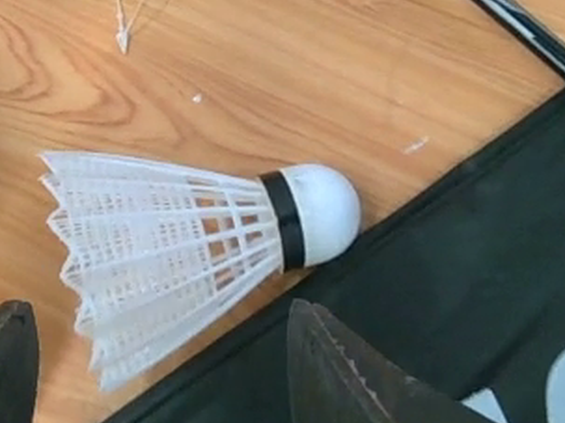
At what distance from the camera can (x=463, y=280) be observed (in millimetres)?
209

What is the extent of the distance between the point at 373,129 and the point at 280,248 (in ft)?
0.161

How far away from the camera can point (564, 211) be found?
0.691ft

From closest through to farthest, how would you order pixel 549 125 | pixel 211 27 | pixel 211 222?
pixel 211 222
pixel 549 125
pixel 211 27

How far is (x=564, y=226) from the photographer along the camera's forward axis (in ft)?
0.688

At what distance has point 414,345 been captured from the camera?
0.677ft

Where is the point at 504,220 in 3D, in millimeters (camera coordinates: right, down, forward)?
(55, 2, 212)

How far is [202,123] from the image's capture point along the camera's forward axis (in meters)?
0.234

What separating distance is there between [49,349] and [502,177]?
0.436 feet

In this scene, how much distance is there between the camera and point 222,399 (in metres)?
0.209

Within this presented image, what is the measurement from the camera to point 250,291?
0.218 metres

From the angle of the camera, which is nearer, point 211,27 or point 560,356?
point 560,356

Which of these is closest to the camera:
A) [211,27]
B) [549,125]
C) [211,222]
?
[211,222]

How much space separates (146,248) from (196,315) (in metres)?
0.023

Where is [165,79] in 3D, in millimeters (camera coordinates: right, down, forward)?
(-36, -40, 239)

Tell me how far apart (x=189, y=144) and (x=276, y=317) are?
0.190ft

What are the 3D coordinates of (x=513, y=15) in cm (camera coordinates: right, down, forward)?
(5.7, -4.9, 21.4)

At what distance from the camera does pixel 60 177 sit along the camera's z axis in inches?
7.18

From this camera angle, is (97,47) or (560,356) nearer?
(560,356)

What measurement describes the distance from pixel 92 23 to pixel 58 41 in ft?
0.040

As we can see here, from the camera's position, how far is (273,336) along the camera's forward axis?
21.2 cm
